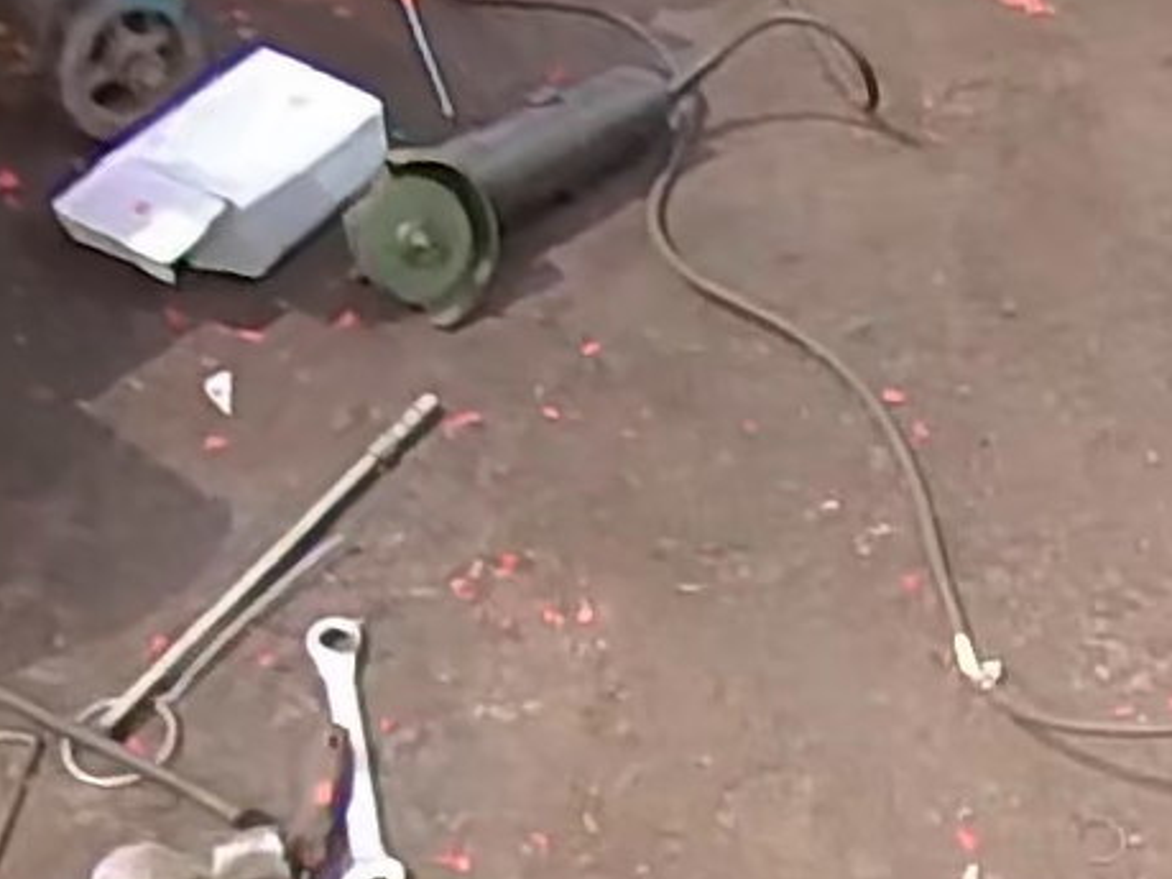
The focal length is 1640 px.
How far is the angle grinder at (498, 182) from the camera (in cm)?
113.6
